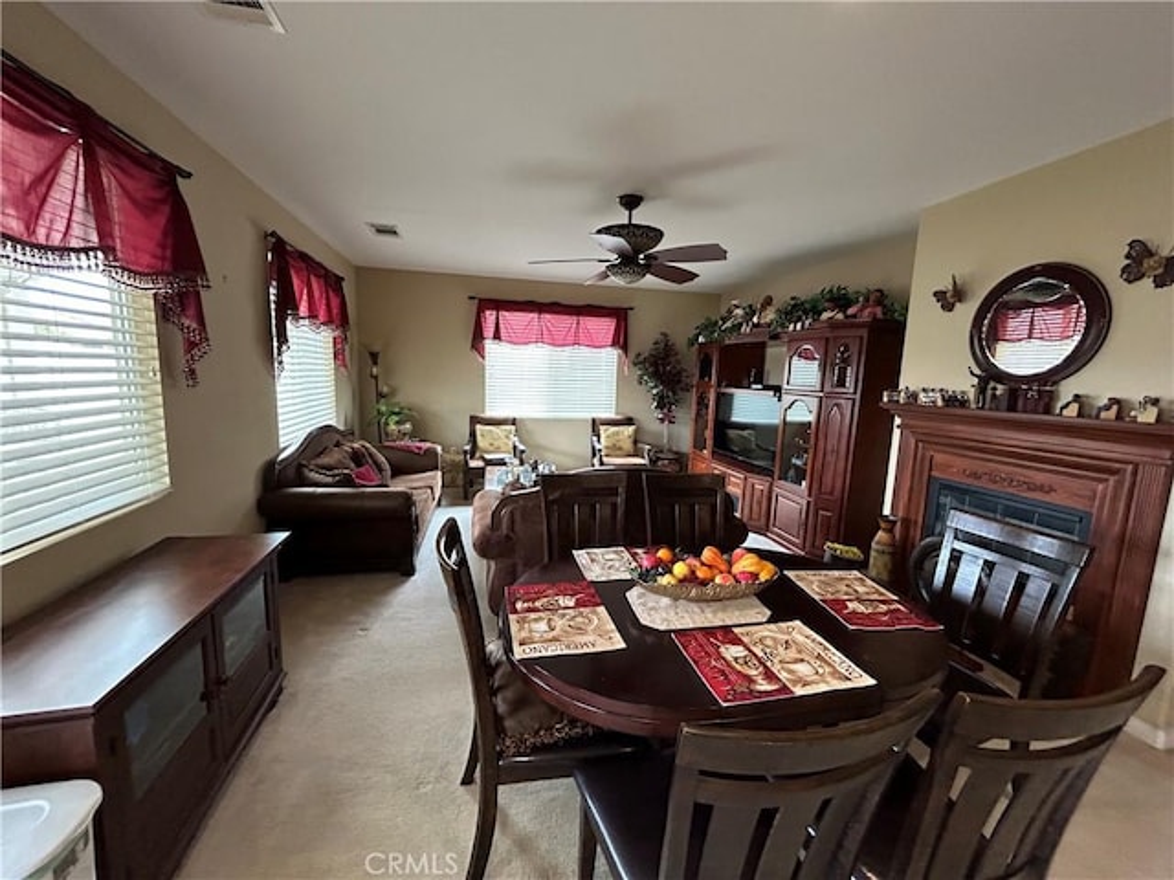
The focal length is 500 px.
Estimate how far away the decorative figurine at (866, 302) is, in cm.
376.0
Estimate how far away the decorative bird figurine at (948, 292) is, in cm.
300.8
